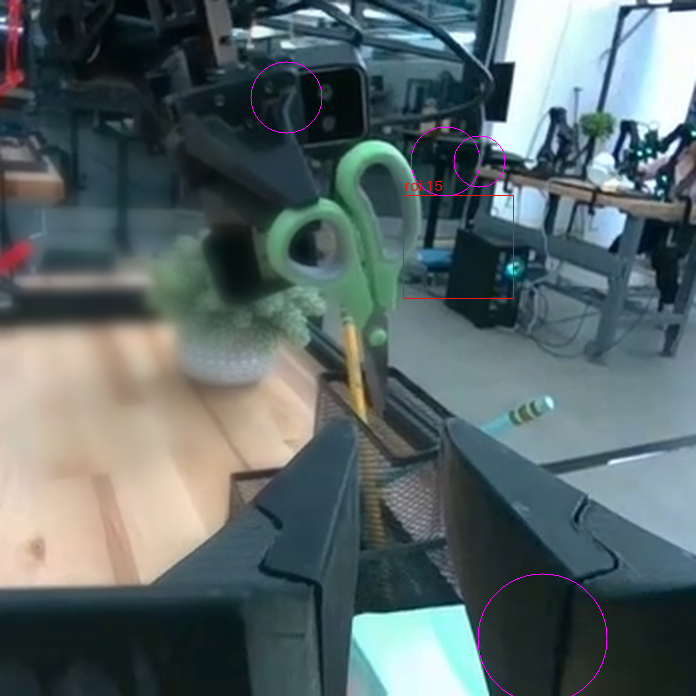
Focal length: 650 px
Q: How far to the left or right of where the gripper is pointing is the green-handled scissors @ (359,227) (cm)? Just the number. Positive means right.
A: -0.8
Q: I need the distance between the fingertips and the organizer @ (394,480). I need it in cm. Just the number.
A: 23.1
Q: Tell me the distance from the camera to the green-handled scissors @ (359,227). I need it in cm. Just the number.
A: 28.5
